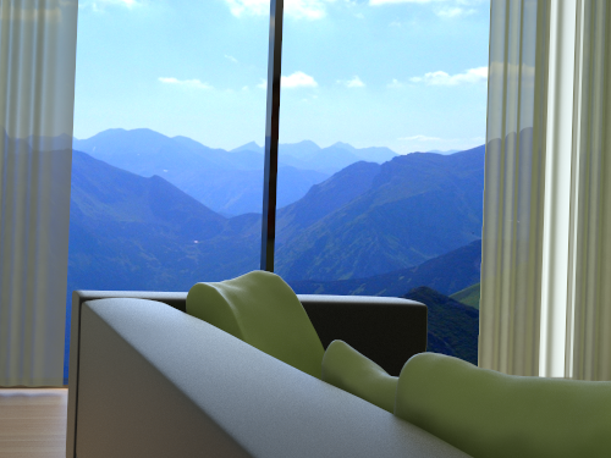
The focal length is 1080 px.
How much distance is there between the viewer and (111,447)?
7.12 feet

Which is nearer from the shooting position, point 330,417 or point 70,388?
point 330,417

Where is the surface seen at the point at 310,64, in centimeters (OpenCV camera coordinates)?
(6, -180, 1177)

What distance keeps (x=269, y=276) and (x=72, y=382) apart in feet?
2.03

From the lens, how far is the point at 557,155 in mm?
5767

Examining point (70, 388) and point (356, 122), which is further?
point (356, 122)

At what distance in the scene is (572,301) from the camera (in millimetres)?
5828

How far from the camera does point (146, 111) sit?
11.4 m

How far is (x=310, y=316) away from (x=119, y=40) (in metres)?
8.79

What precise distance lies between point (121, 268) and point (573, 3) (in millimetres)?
6754

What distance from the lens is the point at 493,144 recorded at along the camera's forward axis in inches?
223

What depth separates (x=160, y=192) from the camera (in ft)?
37.8

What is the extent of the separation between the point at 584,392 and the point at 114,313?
5.11ft

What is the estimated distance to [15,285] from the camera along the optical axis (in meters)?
4.95

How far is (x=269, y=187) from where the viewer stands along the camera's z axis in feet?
17.9

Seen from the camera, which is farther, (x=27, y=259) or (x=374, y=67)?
(x=374, y=67)

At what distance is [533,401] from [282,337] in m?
1.68

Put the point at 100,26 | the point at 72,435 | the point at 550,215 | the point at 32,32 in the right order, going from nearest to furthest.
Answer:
the point at 72,435
the point at 32,32
the point at 550,215
the point at 100,26

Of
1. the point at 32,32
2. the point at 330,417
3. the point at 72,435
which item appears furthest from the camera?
the point at 32,32

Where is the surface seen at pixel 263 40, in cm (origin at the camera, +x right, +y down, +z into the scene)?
(-46, -205, 1172)

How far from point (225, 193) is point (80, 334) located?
8.83m

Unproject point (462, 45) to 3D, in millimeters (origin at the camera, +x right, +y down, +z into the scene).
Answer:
(1679, -1966, 11647)

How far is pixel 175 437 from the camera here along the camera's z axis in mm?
1510
